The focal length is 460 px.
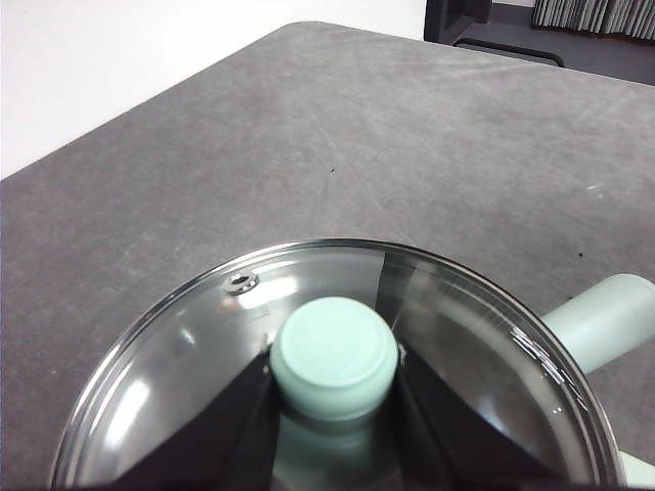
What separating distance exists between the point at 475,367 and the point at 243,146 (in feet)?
1.334

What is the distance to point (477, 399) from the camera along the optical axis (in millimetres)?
169

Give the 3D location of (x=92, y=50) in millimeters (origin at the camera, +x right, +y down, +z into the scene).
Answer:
(-267, -216, 515)

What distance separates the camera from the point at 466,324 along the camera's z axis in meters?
0.178

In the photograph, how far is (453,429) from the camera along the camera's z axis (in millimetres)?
79

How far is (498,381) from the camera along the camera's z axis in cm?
16.8

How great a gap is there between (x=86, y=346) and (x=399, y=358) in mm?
296

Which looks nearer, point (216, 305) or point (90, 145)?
point (216, 305)

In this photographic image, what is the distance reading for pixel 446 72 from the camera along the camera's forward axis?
2.110 feet

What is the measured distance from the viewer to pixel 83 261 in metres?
0.390

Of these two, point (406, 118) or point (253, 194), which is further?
point (406, 118)

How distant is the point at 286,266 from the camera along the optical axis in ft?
0.612

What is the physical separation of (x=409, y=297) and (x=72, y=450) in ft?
0.409

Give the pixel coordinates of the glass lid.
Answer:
(184, 389)

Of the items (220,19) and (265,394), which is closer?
(265,394)

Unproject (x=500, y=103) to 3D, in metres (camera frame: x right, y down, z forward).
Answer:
(0.205, -0.176, 0.578)

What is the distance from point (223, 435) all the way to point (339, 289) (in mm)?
111

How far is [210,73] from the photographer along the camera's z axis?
0.650 metres
